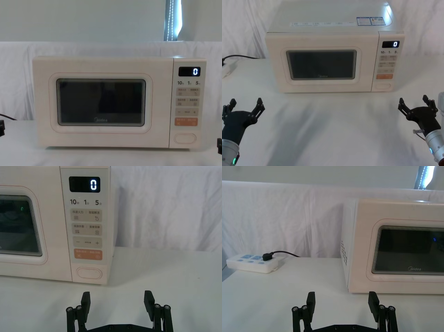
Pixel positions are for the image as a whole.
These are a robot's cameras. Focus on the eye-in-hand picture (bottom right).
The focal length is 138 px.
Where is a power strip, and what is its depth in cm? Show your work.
Position in the image: (252, 263)
Opposite edges: (226, 261), (278, 265)
Size in the image = sqrt((278 - 226)**2 + (265 - 261)**2) = 52 px
Actual size ~ 17.9 cm
Depth = focal length * actual size / size in the image = 138 * 17.9 / 52 = 47.5 cm
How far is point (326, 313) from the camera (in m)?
0.318
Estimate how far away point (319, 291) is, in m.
0.394
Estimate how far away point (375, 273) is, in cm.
36.2
